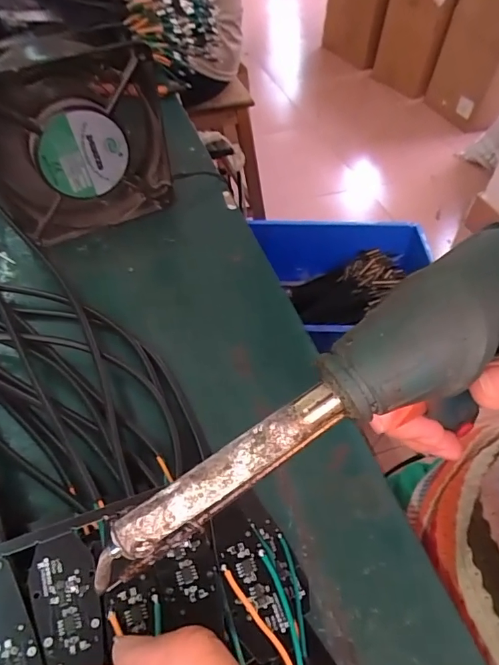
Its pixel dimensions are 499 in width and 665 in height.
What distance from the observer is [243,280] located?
1.060 feet

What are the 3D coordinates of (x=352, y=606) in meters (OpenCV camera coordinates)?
(0.045, 0.120, 0.194)

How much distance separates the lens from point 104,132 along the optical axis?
0.306 metres

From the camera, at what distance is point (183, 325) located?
303mm

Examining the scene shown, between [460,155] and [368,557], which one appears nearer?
[368,557]

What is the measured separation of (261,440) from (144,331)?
0.567 ft

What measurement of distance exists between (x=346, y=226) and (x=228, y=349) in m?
1.121

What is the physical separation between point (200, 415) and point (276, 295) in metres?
0.105

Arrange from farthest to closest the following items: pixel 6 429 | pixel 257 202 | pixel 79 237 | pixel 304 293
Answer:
1. pixel 257 202
2. pixel 304 293
3. pixel 79 237
4. pixel 6 429

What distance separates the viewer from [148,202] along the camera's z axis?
0.366 meters

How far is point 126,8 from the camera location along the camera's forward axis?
1.711 ft

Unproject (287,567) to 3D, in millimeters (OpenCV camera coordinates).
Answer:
(17, 107, 202)

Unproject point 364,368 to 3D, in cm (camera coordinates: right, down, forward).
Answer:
(3.6, 1.1, 14.0)

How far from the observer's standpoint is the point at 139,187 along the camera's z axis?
1.152 feet

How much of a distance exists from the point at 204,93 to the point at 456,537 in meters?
1.139

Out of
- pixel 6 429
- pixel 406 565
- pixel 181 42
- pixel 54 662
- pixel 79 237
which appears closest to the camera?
pixel 54 662

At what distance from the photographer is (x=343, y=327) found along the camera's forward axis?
1073 mm

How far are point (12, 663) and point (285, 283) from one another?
1377 millimetres

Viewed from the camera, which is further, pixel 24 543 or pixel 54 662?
pixel 24 543

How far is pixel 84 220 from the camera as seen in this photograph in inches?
13.90

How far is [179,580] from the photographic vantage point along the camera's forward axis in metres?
0.166

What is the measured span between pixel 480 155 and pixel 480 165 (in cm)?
4.2

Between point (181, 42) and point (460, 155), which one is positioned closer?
point (181, 42)
